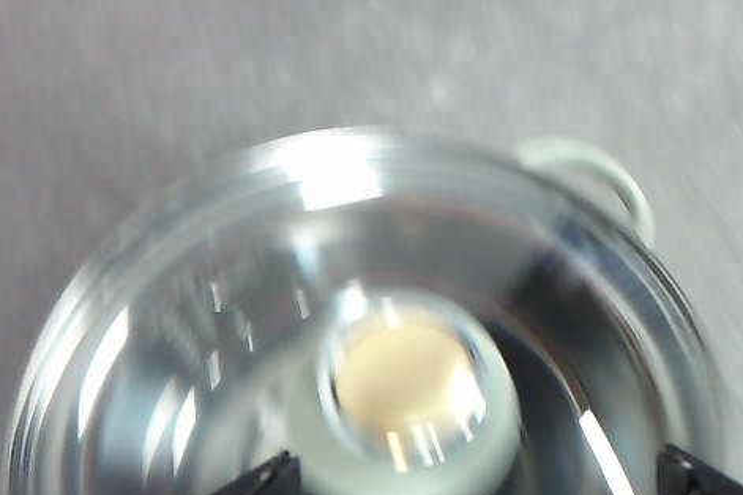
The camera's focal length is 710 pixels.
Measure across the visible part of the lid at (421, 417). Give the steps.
Real size ≈ 24.4 cm
Endpoints: (14, 417), (715, 417)
Size in the image = 715 - 14 = 701 px
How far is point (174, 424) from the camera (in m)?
0.29
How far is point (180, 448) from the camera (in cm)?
29.0
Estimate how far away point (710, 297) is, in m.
0.44
